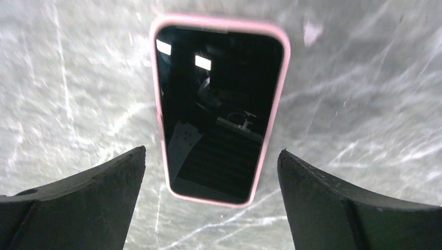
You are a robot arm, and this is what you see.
Input: I need the width of the pink phone case located at <219, 109>. (in inches) Round it.
Output: roughly 3 in
Input: Checking: how far is the pink phone case located at <219, 109> from my camera right now (inches)? Round it.
Output: roughly 6 in
